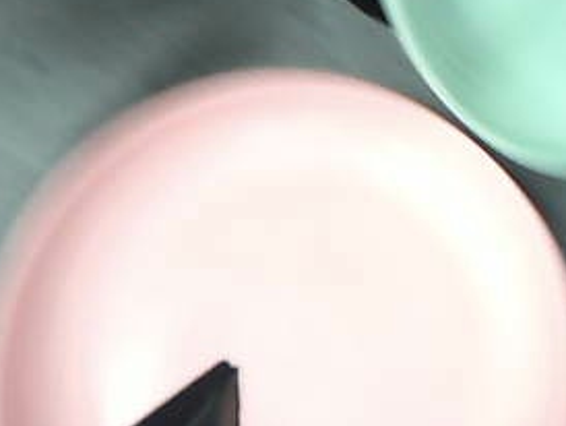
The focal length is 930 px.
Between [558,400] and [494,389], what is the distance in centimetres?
2.6

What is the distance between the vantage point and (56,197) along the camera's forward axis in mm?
361

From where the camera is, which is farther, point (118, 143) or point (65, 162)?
point (65, 162)

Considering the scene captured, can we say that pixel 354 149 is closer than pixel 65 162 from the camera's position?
Yes

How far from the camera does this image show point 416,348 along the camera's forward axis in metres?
0.34

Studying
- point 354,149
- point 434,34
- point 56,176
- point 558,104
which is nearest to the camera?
point 434,34

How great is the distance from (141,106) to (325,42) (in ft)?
0.27

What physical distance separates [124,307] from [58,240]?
0.117 ft

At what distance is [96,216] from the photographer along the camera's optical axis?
1.185ft

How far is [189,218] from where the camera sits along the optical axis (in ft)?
1.25

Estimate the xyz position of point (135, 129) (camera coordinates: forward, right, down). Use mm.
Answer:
(365, -56, -32)

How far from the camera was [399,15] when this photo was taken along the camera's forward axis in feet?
0.92

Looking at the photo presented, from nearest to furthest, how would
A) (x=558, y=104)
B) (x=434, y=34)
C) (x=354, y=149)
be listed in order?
(x=434, y=34), (x=558, y=104), (x=354, y=149)

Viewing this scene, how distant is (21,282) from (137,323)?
45 mm

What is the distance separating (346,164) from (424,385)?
9.1cm

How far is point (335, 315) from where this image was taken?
1.166ft

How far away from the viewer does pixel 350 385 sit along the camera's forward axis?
1.131 feet

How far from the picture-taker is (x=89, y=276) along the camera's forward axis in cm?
36.0

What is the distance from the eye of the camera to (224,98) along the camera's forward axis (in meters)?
0.36

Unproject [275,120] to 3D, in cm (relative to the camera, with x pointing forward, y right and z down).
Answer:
(36.8, -0.3, -3.6)

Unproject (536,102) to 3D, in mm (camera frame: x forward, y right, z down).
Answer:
(331, 92, -40)

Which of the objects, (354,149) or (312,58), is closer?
(354,149)
